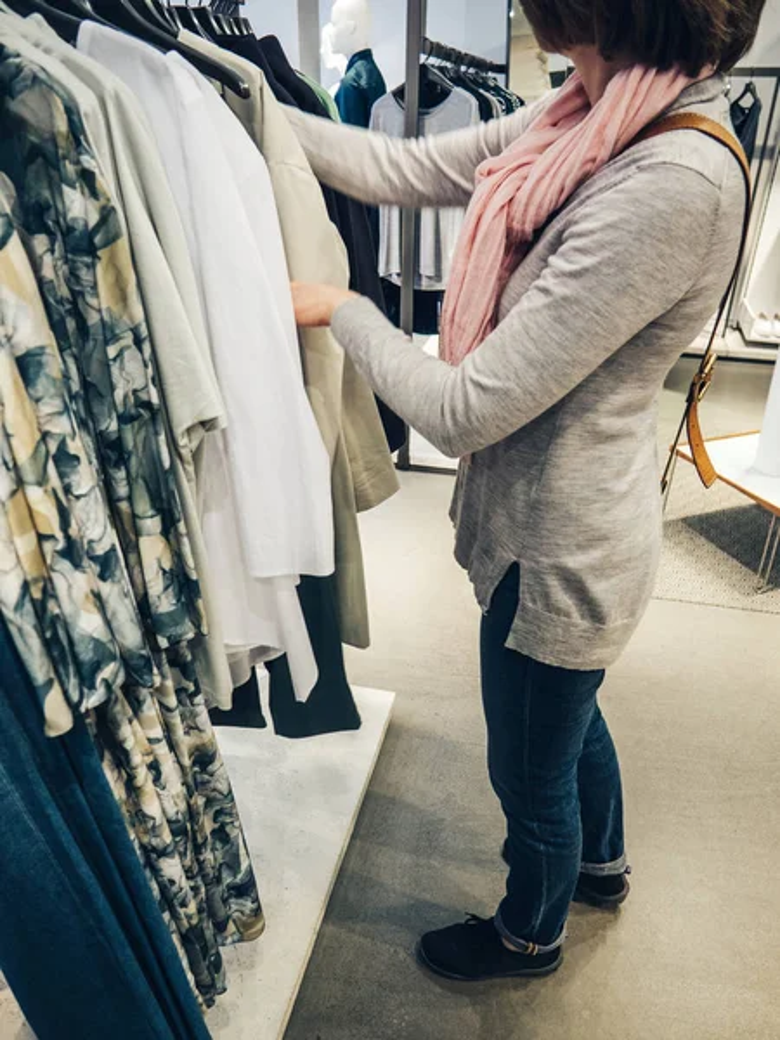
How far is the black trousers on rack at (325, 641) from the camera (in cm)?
128.8
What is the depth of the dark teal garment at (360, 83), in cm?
300.0
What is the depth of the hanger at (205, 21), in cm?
107.7
